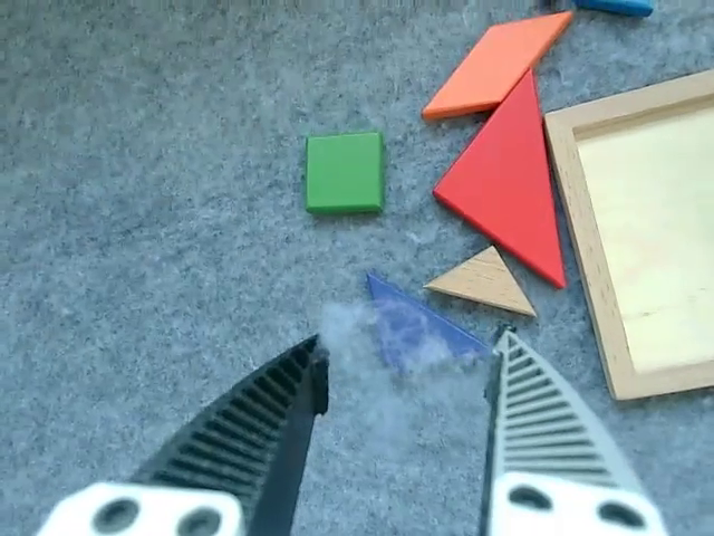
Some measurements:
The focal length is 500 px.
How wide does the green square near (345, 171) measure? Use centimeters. Looks like 3.6 cm.
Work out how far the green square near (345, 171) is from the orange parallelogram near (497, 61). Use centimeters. Approximately 8.0 cm.
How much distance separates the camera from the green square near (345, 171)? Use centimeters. 22.4 cm or so.
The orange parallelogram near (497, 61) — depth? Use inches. Roughly 8.5 in.
